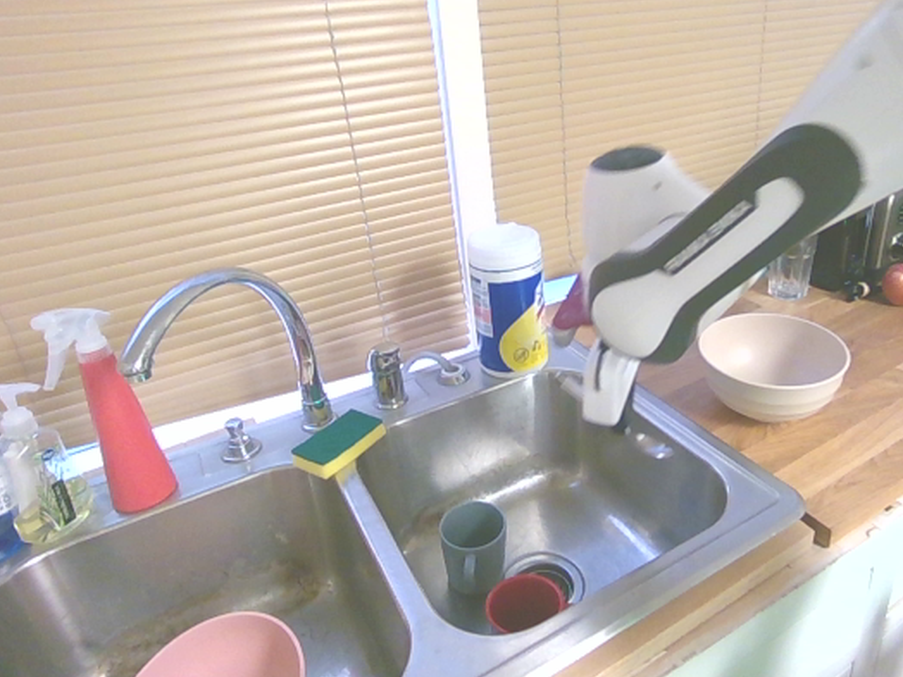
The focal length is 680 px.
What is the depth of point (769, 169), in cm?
44.7
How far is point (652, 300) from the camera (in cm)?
52.9
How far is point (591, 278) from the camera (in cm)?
68.0
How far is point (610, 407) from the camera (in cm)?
67.7
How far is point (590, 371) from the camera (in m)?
0.67
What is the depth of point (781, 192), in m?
0.45
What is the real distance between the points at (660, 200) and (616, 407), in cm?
21.7
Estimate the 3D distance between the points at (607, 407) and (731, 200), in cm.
28.6
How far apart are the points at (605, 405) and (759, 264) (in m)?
0.26
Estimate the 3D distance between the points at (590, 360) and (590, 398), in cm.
4.0
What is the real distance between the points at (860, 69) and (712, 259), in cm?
15.4
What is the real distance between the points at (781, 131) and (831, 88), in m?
0.04
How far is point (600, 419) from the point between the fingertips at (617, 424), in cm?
14.8
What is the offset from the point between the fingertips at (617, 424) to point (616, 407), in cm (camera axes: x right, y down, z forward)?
-1.7, -4.8, -14.0
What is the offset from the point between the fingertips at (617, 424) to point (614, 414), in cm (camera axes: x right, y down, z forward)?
-2.0, -4.2, -14.3
